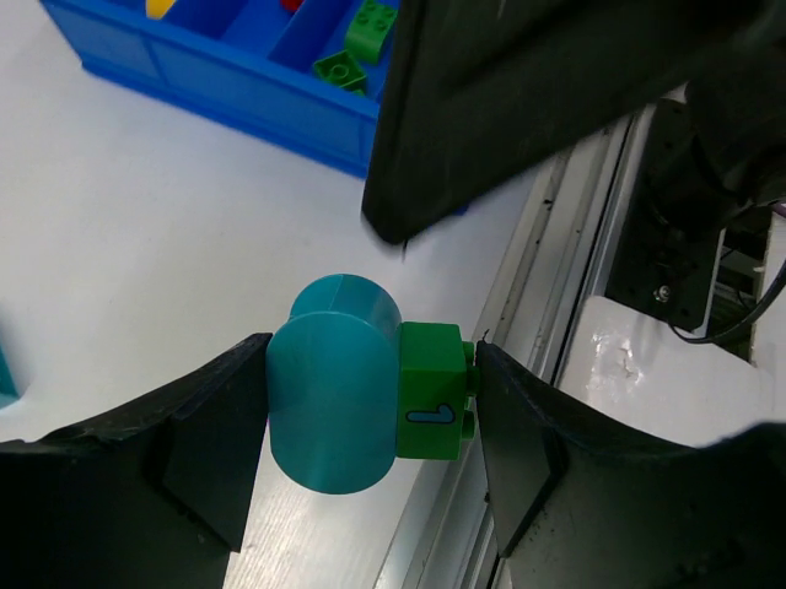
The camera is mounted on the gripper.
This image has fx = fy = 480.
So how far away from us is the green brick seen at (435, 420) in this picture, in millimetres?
approximately 139 mm
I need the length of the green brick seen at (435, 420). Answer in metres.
approximately 0.041 m
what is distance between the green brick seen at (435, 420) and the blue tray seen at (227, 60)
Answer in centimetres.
approximately 27.3 cm
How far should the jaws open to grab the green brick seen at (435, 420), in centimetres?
approximately 1.9 cm
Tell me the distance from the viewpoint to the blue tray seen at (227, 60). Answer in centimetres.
approximately 30.2 cm
